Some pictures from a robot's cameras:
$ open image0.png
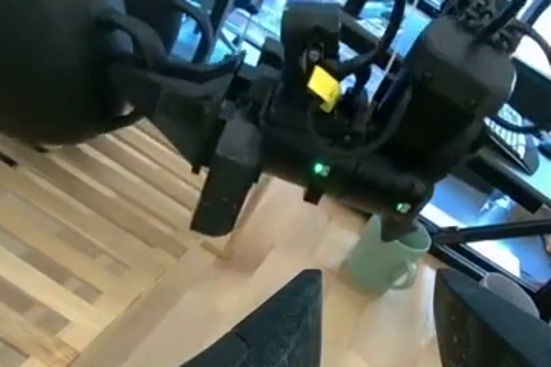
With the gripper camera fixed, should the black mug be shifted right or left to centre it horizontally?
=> right
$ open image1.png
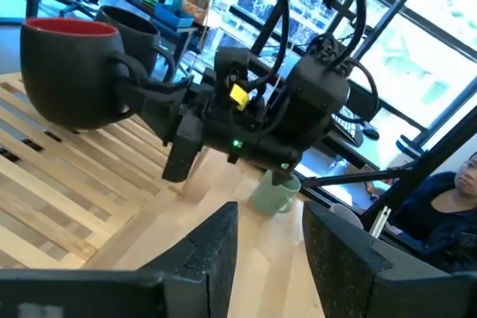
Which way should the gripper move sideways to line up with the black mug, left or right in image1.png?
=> left
